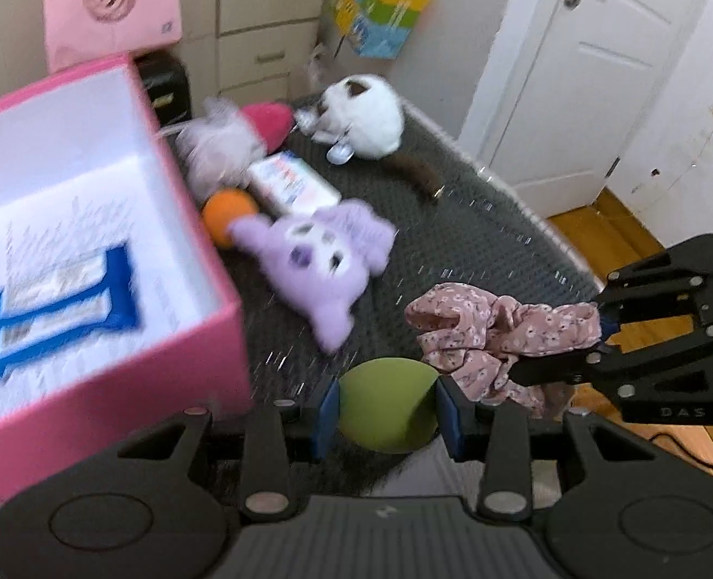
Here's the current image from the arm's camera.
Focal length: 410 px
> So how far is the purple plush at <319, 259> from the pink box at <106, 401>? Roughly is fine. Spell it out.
sixteen centimetres
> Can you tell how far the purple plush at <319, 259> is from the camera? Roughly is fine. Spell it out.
twenty-six centimetres
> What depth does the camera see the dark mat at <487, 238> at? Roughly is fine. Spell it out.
thirty-five centimetres
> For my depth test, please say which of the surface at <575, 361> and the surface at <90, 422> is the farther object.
the surface at <575, 361>
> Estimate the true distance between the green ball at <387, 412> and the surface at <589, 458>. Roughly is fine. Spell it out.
nine centimetres
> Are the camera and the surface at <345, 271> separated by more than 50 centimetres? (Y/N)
N
